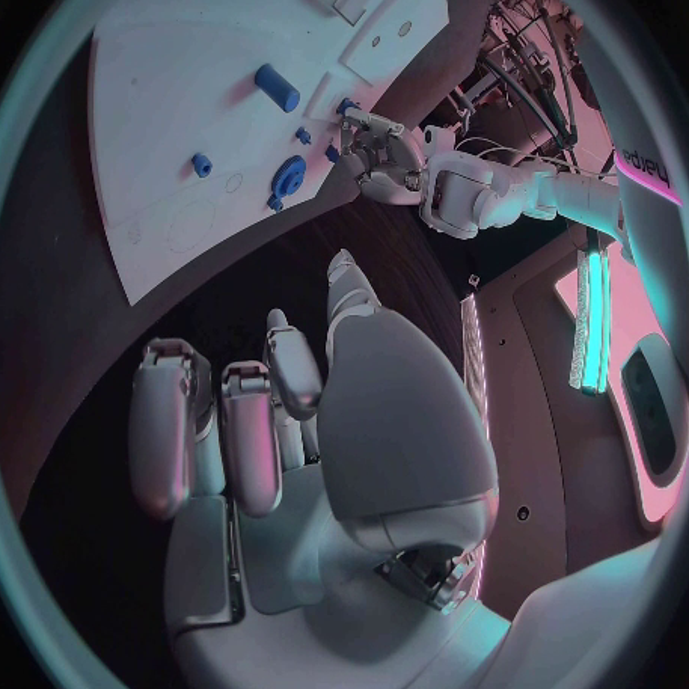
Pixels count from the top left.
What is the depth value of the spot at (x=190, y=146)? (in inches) 3.7 inches
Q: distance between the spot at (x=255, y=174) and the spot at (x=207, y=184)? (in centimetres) 7.2 centimetres
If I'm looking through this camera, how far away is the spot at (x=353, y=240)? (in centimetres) 128.7 centimetres
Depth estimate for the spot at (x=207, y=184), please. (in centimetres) 14.9 centimetres
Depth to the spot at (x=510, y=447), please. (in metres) 1.037 metres
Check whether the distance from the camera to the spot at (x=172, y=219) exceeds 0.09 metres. Yep
